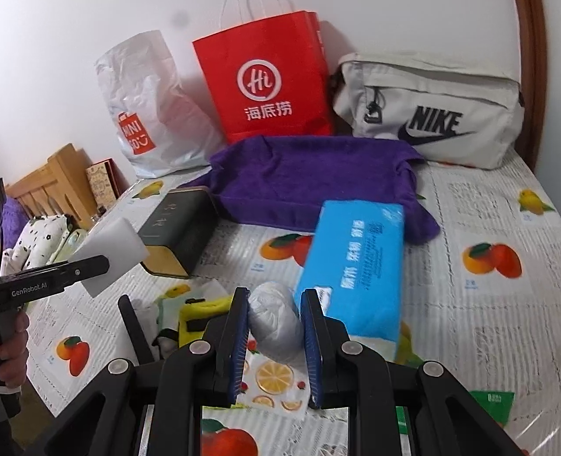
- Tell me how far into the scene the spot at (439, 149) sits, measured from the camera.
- Its depth is about 15.2 in.
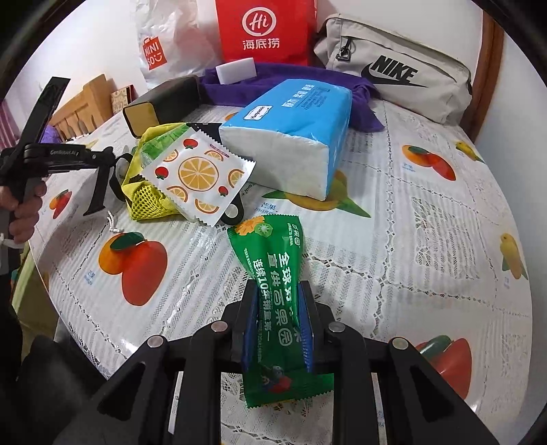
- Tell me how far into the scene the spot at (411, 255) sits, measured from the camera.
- Its depth is about 5.4 in.
